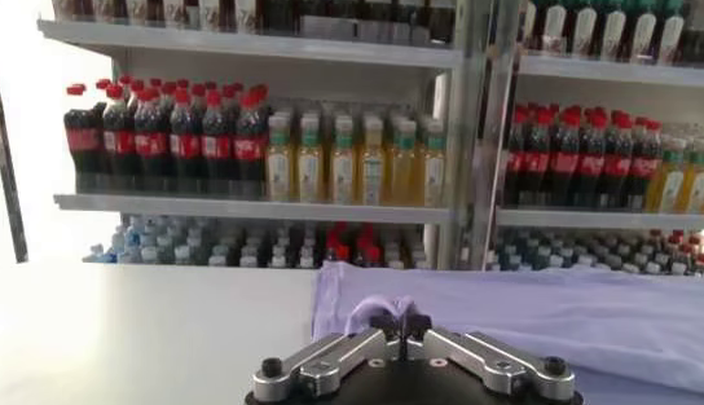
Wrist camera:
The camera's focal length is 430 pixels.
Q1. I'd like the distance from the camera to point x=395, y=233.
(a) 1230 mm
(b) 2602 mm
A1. (a)

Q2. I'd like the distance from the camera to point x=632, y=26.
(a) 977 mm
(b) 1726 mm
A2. (a)

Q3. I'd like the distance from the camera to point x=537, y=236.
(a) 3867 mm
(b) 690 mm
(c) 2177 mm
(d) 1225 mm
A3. (d)

